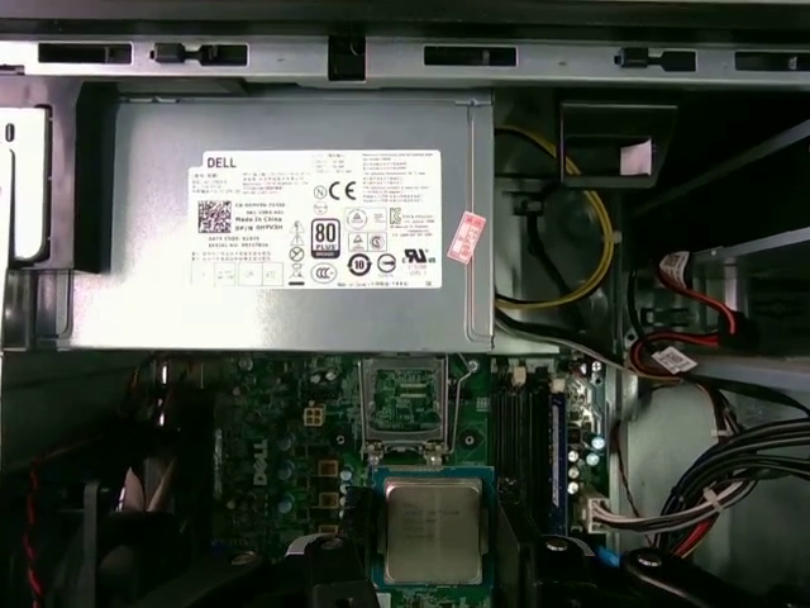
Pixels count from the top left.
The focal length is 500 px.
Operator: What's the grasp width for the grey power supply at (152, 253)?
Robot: 10.5 cm
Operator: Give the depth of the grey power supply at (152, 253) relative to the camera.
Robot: 15.2 cm
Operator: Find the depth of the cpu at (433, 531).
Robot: 15.2 cm
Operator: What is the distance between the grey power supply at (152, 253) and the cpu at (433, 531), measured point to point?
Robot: 12.1 cm
